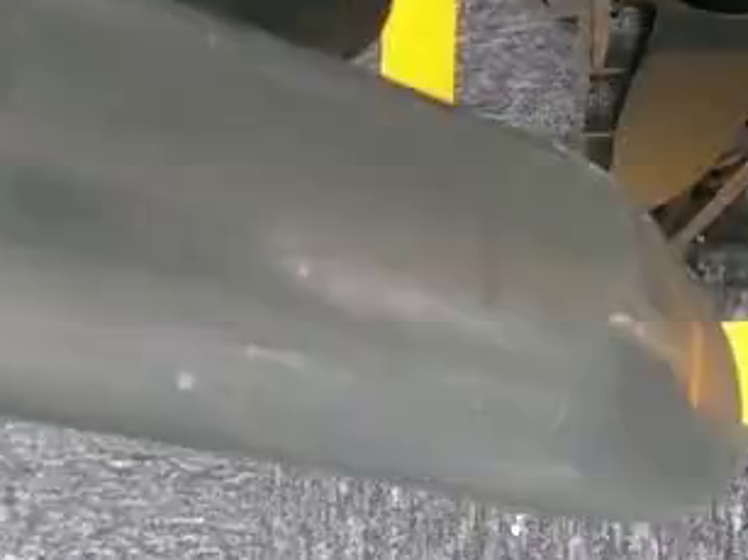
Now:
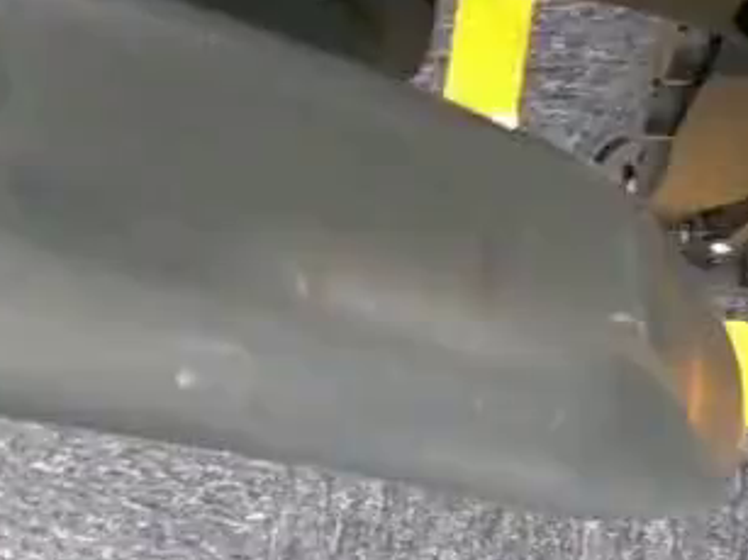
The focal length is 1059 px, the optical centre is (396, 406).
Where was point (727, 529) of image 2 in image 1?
[709, 529]
